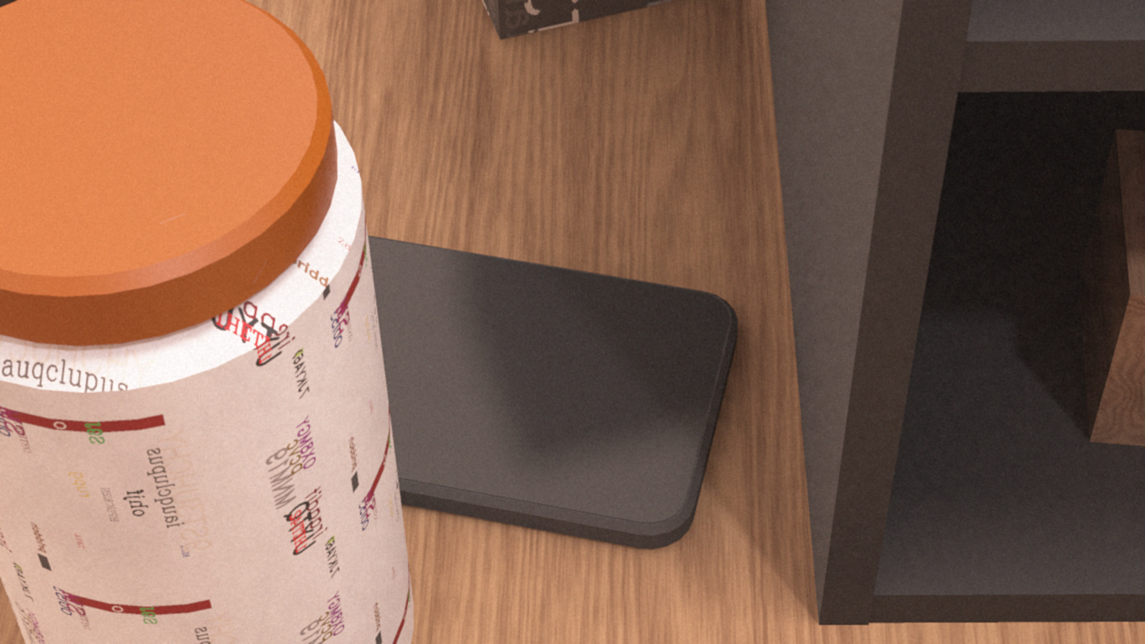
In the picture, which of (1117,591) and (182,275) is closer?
(182,275)

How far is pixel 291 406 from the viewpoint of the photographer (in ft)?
1.109

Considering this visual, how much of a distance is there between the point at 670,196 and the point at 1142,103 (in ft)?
0.391

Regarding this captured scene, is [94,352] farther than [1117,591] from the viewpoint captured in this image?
No

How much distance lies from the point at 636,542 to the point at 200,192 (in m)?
0.164

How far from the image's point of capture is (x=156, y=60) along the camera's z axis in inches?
13.20

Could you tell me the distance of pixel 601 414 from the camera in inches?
18.35

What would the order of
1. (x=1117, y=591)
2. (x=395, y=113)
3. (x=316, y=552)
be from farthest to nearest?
(x=395, y=113) > (x=1117, y=591) > (x=316, y=552)

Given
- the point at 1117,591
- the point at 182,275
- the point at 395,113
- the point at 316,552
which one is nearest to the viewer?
the point at 182,275

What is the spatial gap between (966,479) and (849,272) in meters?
0.087

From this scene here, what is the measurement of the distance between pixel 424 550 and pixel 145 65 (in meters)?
0.152

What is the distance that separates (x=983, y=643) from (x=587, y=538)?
8.5cm

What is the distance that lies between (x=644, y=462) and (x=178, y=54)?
161 millimetres

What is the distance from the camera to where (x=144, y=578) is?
0.354m

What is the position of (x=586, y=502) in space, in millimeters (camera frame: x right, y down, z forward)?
(3, 38, 451)

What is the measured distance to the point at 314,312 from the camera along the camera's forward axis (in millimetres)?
330

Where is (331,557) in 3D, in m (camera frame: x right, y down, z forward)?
(-0.042, 0.041, 0.373)

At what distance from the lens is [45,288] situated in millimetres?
306

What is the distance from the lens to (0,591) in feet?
1.469

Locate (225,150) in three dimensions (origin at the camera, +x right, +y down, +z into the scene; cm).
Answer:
(-5.2, -2.6, 32.2)

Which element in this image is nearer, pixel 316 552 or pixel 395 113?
pixel 316 552

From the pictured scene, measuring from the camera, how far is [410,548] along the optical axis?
1.488ft

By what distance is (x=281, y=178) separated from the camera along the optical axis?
12.51 inches
